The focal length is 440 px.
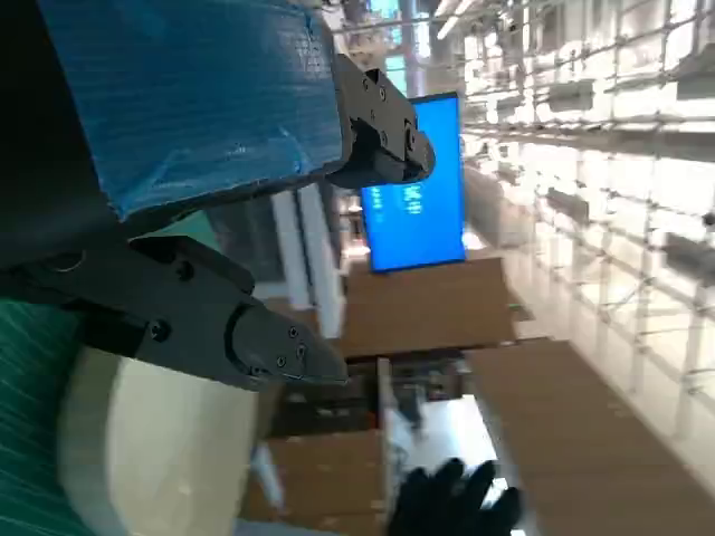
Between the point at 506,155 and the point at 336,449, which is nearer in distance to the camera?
the point at 336,449

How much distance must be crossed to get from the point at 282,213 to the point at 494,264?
2589mm

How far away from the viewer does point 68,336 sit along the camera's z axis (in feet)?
0.936

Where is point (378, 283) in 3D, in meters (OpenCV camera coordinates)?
(0.191, 0.105, 3.793)

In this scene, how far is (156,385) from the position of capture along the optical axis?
0.382m

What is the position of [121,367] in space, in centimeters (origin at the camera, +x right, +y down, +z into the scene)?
(-14.6, 6.0, 27.1)

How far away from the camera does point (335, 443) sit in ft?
8.761

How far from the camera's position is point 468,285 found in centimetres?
369.3

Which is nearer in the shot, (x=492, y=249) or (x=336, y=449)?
(x=336, y=449)

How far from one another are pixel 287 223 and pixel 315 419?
6.311ft

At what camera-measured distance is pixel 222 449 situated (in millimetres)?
441

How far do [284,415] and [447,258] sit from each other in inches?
80.04

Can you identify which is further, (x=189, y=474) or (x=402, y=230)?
(x=402, y=230)

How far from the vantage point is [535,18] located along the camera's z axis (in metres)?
4.220

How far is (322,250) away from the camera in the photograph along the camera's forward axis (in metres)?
1.582

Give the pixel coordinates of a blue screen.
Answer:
(420, 189)

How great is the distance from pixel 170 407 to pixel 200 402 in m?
0.063

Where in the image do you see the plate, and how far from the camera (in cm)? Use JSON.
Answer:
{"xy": [158, 458], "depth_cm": 36.7}

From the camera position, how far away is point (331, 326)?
161.7cm
